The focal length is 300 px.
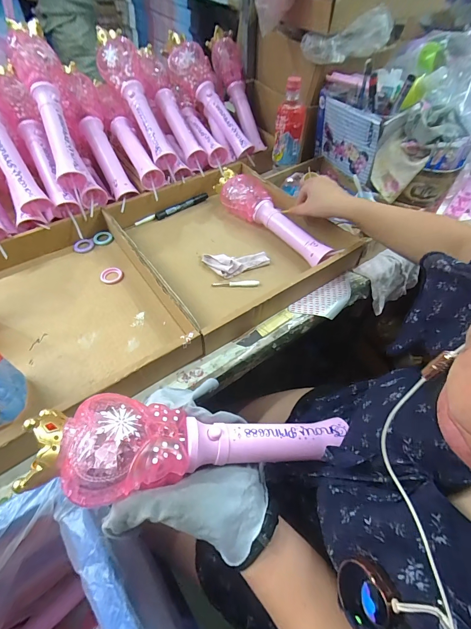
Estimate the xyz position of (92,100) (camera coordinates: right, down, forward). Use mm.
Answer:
(-294, -439, 623)

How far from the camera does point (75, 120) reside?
63.8 centimetres

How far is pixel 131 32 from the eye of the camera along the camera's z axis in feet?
3.524

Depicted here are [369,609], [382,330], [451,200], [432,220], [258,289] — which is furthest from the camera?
[382,330]

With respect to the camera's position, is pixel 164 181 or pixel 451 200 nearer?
pixel 164 181

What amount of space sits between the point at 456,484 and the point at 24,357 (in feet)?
1.719

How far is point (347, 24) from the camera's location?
57.4 cm

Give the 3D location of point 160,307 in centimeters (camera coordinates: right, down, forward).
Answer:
(-12.4, -1.1, 50.5)

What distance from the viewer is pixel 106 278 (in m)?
0.543

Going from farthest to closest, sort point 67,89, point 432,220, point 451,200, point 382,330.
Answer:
1. point 382,330
2. point 451,200
3. point 67,89
4. point 432,220

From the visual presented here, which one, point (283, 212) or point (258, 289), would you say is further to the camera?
point (283, 212)

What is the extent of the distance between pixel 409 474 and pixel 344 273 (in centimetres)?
39.5

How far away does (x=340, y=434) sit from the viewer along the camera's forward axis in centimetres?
33.2

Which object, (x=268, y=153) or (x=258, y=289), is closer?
(x=258, y=289)

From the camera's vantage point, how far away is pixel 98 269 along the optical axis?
0.561 m

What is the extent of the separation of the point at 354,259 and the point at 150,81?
602 millimetres

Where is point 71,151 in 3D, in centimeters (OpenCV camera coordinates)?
(-29.6, -29.4, 54.5)

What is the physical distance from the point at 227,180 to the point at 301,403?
0.482 meters

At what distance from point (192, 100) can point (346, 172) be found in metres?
0.412

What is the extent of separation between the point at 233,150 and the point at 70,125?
359mm

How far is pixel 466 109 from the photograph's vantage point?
698 millimetres

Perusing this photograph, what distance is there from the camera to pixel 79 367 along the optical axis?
439 mm

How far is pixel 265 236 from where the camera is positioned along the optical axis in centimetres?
62.8
